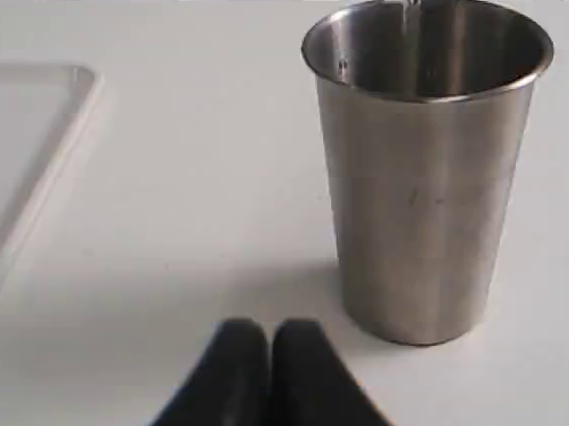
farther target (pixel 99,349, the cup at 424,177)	pixel 99,349
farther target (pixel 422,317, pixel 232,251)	pixel 232,251
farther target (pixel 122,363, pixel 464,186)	pixel 122,363
